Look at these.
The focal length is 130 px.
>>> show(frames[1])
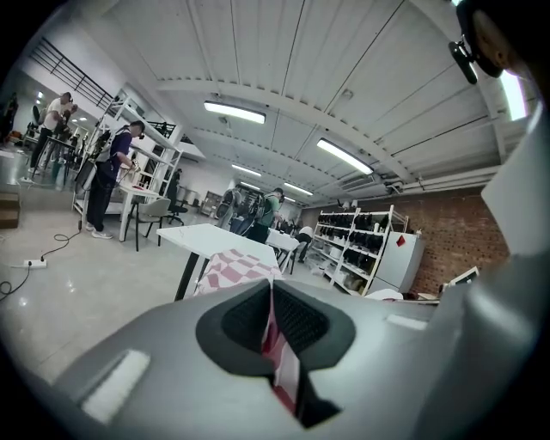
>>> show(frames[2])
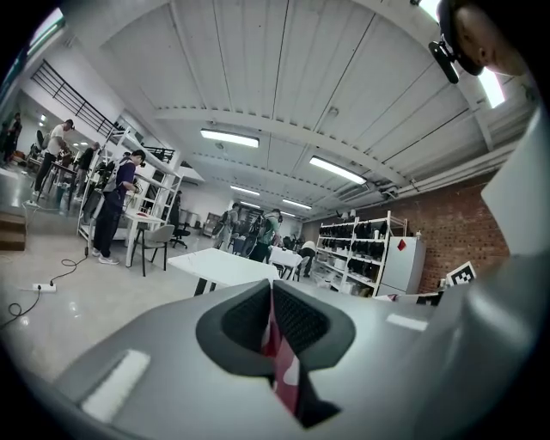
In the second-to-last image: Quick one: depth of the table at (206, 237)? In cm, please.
82
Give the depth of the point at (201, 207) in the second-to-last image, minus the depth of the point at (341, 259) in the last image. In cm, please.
138
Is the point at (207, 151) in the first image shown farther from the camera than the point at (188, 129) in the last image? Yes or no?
yes
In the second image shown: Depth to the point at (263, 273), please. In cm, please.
99
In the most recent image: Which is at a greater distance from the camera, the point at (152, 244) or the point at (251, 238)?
point at (251, 238)
